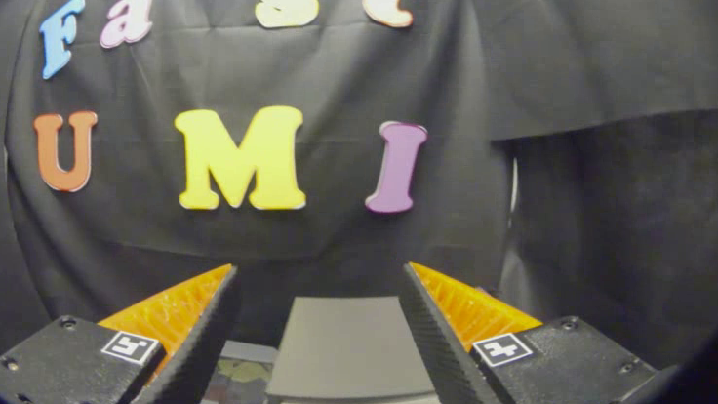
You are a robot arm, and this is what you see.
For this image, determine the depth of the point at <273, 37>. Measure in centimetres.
74.9 cm

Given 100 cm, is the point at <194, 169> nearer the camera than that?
yes

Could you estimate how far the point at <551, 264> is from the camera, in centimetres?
72.1 cm

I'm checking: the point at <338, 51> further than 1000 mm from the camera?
no

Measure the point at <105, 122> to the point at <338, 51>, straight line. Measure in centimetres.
77.4 cm

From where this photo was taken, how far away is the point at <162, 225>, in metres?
0.800 m

